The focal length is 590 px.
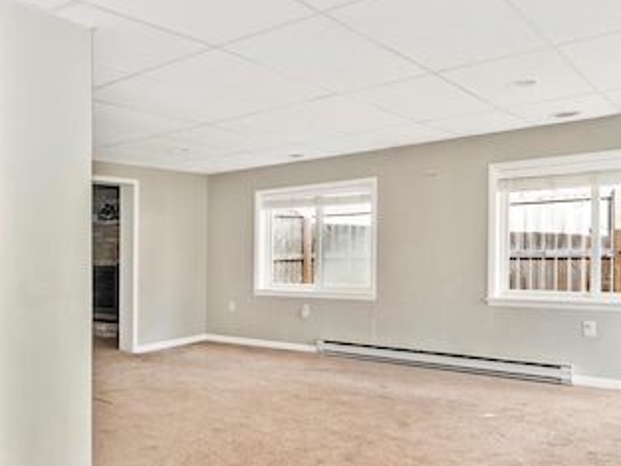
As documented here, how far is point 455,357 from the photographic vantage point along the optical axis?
6.12 meters

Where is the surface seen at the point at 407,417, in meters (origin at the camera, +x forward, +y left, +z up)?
(4.41, -0.68, -1.35)

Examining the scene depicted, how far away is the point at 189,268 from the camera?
7698mm

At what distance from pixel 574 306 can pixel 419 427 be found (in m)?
2.25

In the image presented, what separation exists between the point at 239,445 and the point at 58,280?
5.77 feet

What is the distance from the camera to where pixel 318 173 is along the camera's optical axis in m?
7.14

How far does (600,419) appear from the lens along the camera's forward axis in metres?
4.52

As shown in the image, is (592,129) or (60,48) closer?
(60,48)

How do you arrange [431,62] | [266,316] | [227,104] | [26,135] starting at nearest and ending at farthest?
[26,135] < [431,62] < [227,104] < [266,316]

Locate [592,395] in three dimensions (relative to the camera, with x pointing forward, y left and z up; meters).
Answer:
(5.23, -2.24, -1.35)

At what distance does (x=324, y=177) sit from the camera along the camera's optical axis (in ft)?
23.3

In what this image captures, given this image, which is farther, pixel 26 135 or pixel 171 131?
pixel 171 131

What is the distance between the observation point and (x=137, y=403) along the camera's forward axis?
4.50m

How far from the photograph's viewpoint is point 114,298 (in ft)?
26.1

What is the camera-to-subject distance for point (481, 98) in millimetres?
4580

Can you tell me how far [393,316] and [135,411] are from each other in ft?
10.5

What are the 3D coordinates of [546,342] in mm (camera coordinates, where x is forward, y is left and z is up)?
(5766, -2080, -1012)

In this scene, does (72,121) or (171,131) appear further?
(171,131)

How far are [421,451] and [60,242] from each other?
2.49 metres

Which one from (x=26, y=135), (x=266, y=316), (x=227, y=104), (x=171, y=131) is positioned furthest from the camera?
(x=266, y=316)

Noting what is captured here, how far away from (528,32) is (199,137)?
3.08 m

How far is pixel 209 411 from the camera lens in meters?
4.37

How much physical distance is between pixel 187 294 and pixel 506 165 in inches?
160
